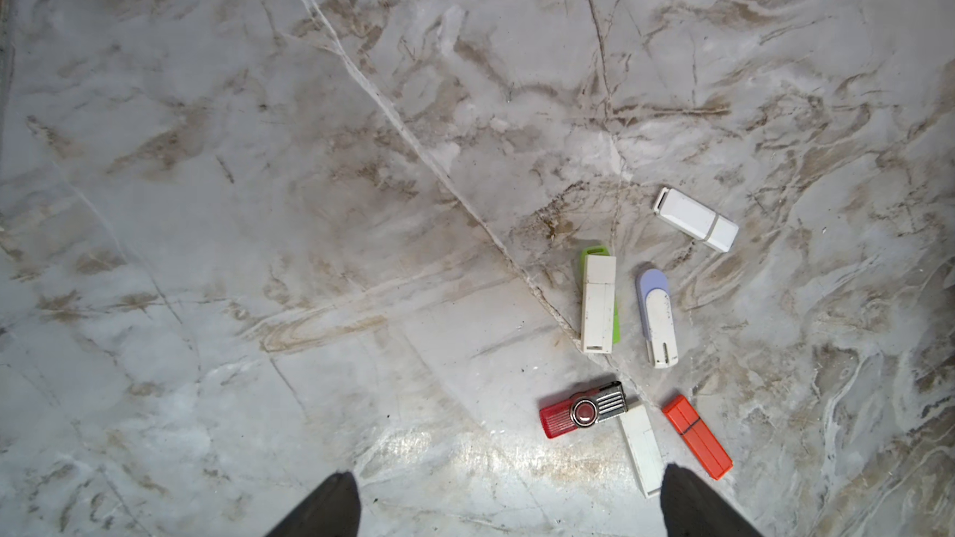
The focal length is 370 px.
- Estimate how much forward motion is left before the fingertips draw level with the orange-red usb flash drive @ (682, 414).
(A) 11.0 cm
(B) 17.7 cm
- (A)
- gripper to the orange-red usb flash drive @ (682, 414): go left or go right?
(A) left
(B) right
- (B)
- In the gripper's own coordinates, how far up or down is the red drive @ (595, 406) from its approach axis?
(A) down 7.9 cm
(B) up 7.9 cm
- (A)
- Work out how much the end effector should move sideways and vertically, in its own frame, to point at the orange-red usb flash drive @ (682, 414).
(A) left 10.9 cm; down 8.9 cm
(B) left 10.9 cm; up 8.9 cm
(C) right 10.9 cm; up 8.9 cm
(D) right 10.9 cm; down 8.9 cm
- (D)
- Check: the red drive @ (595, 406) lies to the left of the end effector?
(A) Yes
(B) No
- (B)
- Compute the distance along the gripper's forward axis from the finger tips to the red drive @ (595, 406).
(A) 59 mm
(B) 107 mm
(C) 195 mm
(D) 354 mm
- (B)
